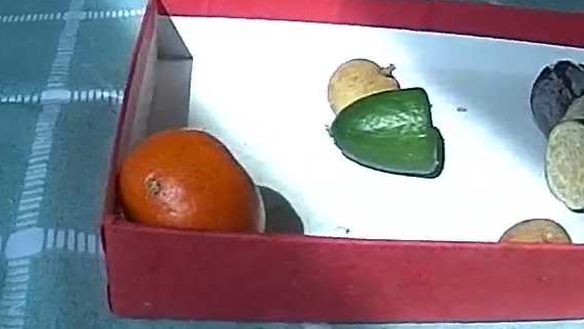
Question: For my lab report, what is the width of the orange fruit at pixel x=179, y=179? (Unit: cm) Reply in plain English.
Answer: Around 3.7 centimeters across.

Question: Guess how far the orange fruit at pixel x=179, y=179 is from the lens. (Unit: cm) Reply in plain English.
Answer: Close to 20.2 centimeters.

